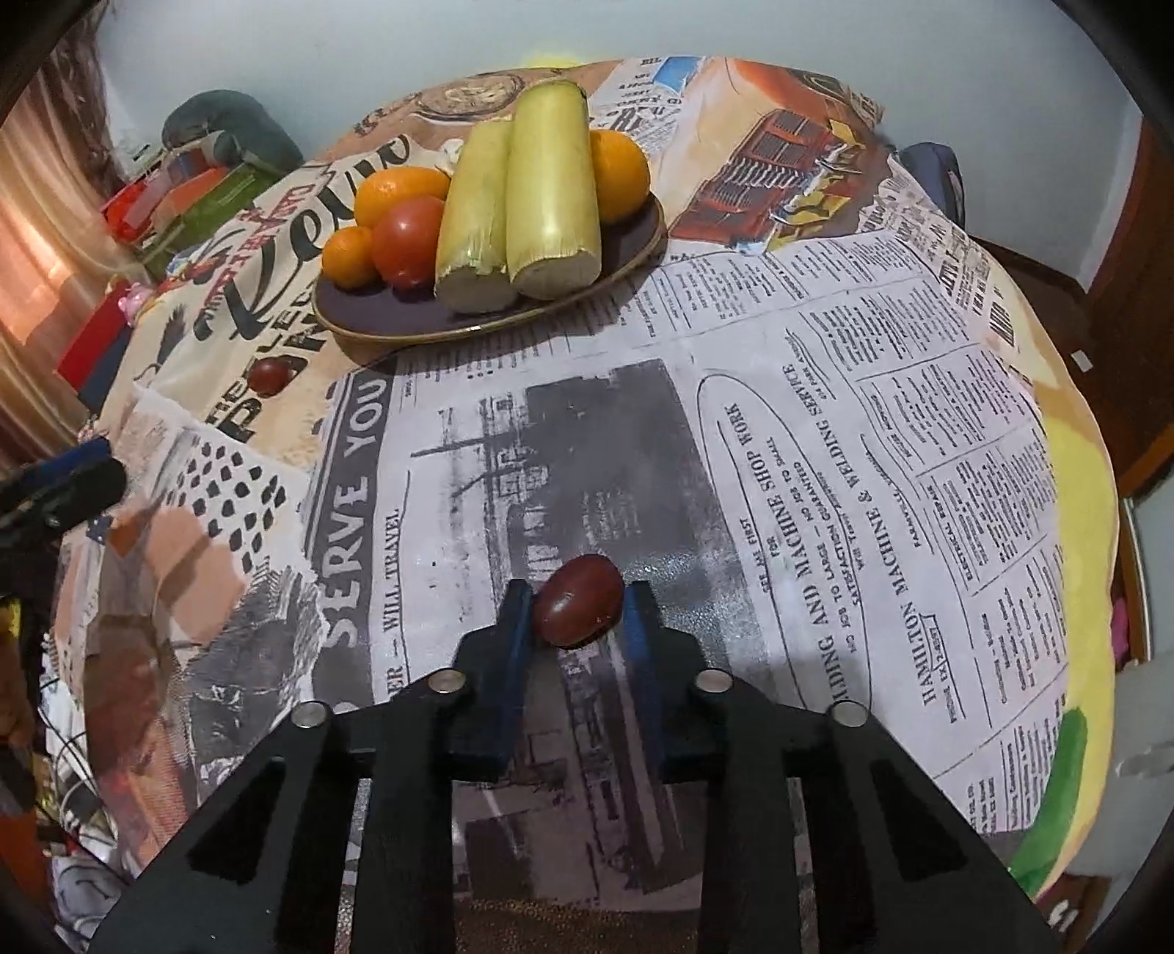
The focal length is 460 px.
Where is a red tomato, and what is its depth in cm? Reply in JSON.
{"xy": [408, 238], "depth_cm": 17.7}
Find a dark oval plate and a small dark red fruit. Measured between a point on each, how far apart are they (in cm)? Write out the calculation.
Dark oval plate: pixel (412, 315), depth ~ 19.3 cm
Small dark red fruit: pixel (580, 599), depth ~ 11.3 cm
Gap in the image plane ~ 13.3 cm
Depth gap = 19.3 - 11.3 = 8.0 cm
Straight-line distance = sqrt(gap in the image plane**2 + depth gap**2) = sqrt(13.3**2 + 8.0**2) = 15.5 cm
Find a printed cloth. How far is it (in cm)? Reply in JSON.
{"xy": [844, 439], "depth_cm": 13.6}
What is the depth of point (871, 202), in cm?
20.3
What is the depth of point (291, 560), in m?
0.140
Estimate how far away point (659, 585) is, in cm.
12.4
